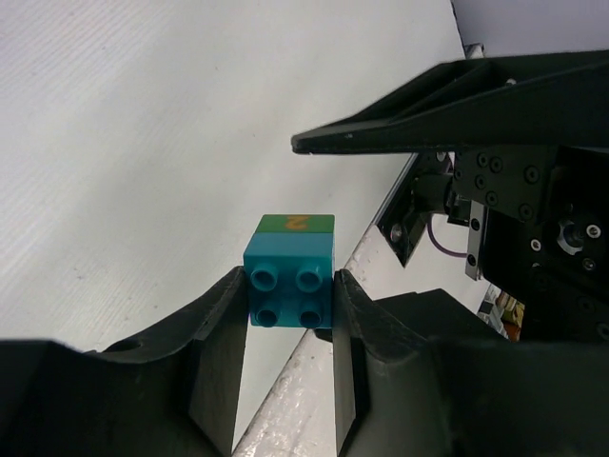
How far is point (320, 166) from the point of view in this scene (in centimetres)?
43.1

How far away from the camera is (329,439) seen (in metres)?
0.55

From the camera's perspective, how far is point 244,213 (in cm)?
37.1

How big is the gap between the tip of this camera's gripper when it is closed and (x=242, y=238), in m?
0.23

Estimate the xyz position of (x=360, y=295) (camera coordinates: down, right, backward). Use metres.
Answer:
(0.018, 0.018, -0.111)

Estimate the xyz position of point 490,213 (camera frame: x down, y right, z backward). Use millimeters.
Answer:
(-10, 91, -177)

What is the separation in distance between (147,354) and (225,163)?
0.979 feet

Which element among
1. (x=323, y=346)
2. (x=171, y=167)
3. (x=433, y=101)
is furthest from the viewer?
(x=323, y=346)

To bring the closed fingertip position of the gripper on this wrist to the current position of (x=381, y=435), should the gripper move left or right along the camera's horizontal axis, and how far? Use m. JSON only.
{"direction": "right", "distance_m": 0.019}

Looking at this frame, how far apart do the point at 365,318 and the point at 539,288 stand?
0.11m

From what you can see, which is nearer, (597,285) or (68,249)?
(597,285)

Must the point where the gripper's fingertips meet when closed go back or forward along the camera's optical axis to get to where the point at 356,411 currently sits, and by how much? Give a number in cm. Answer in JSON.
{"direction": "back", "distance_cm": 7.9}

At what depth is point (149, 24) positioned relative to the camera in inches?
10.97

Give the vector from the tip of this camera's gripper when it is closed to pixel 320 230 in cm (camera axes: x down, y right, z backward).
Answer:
(-1.8, 1.3, 0.1)

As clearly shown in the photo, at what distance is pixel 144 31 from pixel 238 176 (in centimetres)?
13.9

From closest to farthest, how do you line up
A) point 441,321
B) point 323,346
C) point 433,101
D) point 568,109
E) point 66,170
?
1. point 568,109
2. point 433,101
3. point 441,321
4. point 66,170
5. point 323,346

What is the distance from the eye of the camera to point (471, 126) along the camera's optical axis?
0.377 ft

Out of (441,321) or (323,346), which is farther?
(323,346)

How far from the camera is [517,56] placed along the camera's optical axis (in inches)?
5.13

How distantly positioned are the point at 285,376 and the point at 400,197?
29.5 cm

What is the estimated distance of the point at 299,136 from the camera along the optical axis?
14.4 centimetres

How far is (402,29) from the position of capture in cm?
48.8

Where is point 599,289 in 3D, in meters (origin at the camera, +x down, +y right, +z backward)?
(0.021, 0.113, -0.138)

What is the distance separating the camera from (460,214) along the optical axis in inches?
20.06

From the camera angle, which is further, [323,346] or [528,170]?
[323,346]

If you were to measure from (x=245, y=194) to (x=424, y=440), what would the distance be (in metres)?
0.34

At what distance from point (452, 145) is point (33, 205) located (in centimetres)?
26.5
